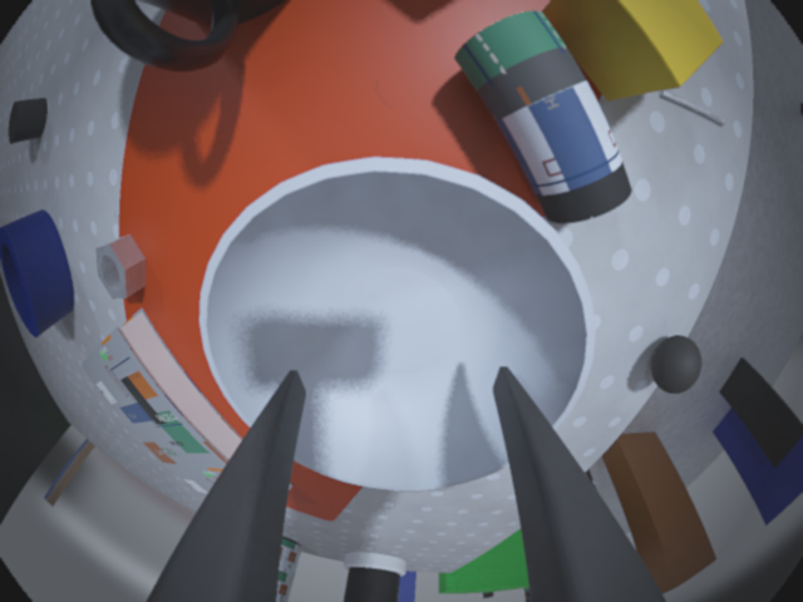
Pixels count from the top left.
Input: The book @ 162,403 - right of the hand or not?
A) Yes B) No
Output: B)
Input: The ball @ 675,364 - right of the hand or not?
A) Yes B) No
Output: A)
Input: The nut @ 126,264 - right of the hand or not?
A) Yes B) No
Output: B)
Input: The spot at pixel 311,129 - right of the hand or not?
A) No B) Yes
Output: A)
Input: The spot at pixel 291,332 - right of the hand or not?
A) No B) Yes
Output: A)
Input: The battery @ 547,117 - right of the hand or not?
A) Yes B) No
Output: A)
